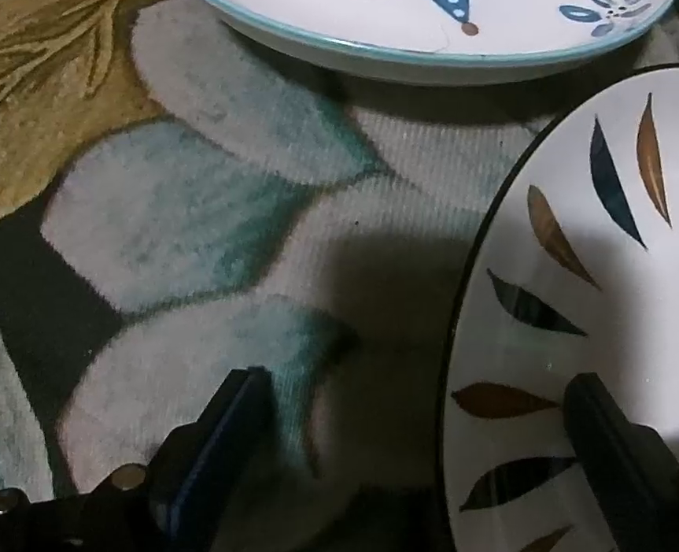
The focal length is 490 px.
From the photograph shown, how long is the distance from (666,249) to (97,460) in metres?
0.180

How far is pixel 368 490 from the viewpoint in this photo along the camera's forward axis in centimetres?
11.8

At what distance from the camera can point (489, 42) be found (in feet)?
0.435

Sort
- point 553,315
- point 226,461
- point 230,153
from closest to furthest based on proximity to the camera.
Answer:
point 226,461 → point 553,315 → point 230,153

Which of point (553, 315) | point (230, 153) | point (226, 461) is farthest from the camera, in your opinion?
point (230, 153)

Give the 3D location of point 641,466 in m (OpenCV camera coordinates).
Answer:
(0.052, 0.035, 0.070)

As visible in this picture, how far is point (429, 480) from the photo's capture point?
0.388ft

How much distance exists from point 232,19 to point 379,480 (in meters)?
0.124

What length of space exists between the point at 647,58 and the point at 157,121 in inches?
6.89

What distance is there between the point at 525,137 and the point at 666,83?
4.7 cm

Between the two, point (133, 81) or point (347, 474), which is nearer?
point (347, 474)

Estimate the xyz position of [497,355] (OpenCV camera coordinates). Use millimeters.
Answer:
(36, 19, 106)

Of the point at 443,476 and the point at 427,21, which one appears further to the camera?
the point at 427,21

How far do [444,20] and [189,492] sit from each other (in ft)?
0.472

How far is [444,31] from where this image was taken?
0.134m

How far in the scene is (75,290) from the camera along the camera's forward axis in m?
0.132

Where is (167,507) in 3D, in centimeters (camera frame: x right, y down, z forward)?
(-2.9, 3.6, 6.8)

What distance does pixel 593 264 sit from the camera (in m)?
0.120

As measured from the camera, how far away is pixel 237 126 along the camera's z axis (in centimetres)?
13.9

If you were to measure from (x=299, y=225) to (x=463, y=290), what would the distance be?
54 millimetres

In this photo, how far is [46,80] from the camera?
0.481 ft

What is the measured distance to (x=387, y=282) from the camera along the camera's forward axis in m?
0.129
